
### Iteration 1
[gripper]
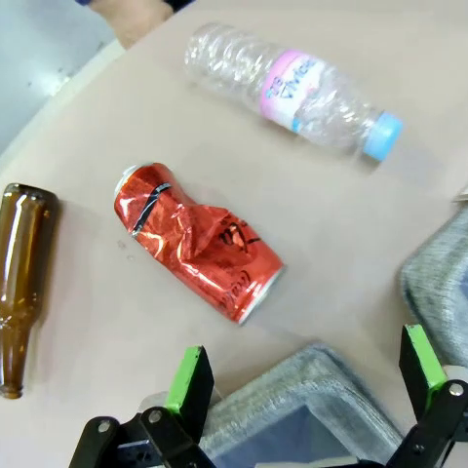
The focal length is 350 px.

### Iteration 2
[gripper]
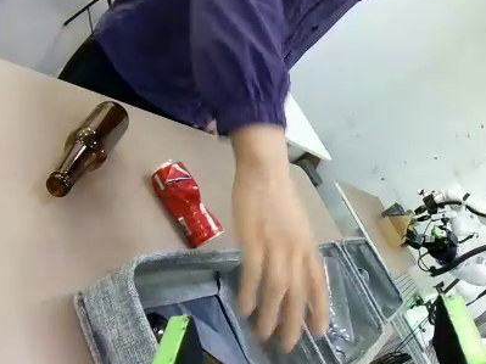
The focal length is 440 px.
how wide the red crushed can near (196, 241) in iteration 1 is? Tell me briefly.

Looks like 5.2 centimetres.

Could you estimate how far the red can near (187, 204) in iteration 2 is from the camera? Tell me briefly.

Somewhere near 60.9 centimetres.

